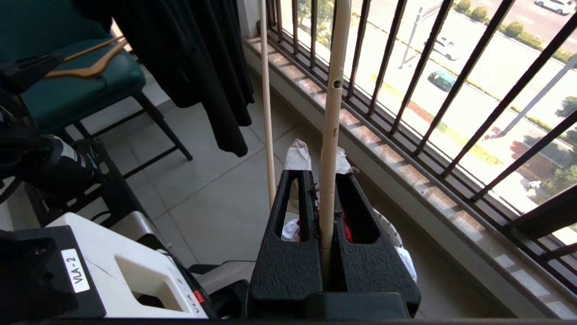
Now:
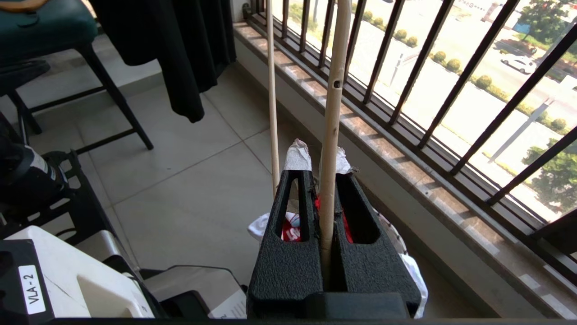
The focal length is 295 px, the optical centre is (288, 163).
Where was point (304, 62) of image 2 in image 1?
[315, 76]
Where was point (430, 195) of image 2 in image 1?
[425, 194]
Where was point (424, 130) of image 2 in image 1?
[422, 135]
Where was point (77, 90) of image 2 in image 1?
[125, 114]
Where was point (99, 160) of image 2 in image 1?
[152, 174]
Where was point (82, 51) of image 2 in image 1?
[134, 95]
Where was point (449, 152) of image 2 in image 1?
[442, 155]
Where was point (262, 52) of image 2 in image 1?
[277, 67]
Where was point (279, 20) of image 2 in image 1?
[290, 33]
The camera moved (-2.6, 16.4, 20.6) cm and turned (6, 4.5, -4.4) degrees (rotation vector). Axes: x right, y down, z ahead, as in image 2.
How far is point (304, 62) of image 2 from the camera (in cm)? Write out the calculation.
Match in image 1: (315, 76)
Lens distortion: small
Corrected for the turn = (315, 76) rotated by (-6, -4.5, 4.4) degrees = (297, 110)
Parallax in y = 110 − 62 = 48 px
Pixels from centre = 110 − 163 = -53 px
Depth = (focal length × move down − pixels from centre × move ahead) ÷ parallax = (295 × 16.4 − (-53) × 20.6) ÷ 48 = (4838 − (-1091.8)) ÷ 48 = 5929.8 ÷ 48 = 123.5 cm
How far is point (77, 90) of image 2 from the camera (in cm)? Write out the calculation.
Match in image 1: (125, 114)
Lens distortion: small
Corrected for the turn = (125, 114) rotated by (-6, -4.5, 4.4) degrees = (99, 130)
Parallax in y = 130 − 90 = 40 px
Pixels from centre = 130 − 163 = -33 px
Depth = (focal length × move down − pixels from centre × move ahead) ÷ parallax = (295 × 16.4 − (-33) × 20.6) ÷ 40 = (4838 − (-679.8)) ÷ 40 = 5517.8 ÷ 40 = 137.9 cm
